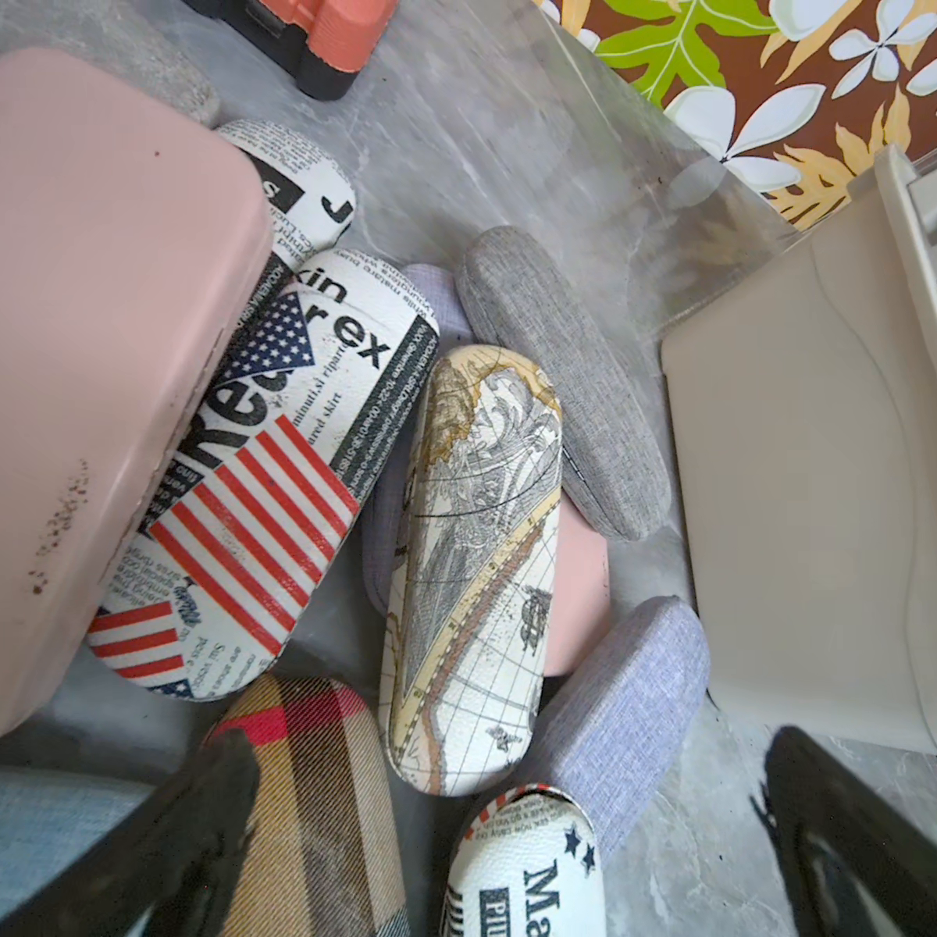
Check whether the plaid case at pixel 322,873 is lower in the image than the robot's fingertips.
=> Yes.
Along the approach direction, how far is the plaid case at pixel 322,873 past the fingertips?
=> 2.7 cm ahead.
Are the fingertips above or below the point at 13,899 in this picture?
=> In the picture, the fingertips are above the point at 13,899.
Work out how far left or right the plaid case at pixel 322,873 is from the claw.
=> Close to 5.7 cm to the left.
